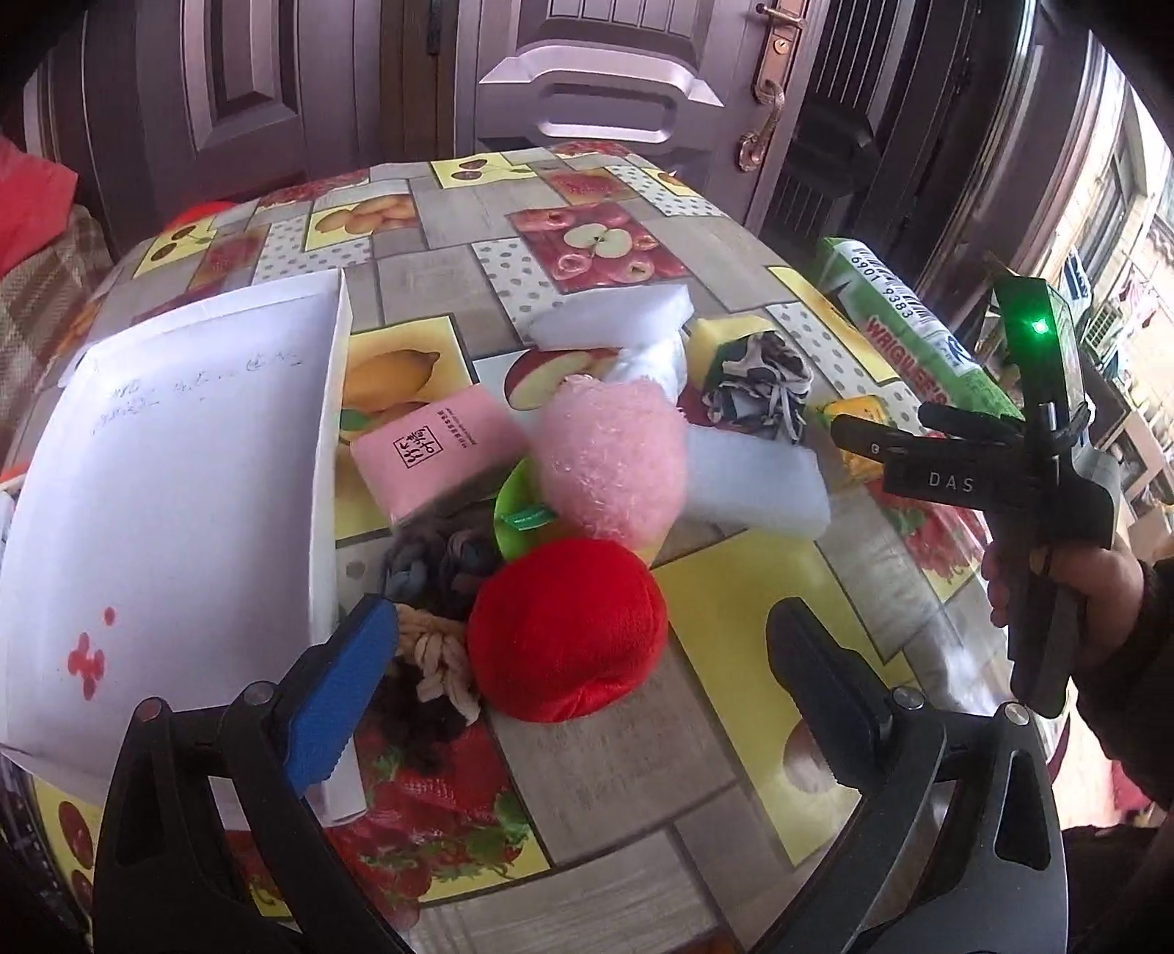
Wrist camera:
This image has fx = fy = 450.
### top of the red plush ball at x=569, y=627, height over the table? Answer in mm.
64 mm.

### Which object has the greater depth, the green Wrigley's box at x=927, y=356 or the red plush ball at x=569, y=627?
The green Wrigley's box.

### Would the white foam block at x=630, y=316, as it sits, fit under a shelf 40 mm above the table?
No.

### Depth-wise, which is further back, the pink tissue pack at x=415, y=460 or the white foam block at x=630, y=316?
The white foam block.

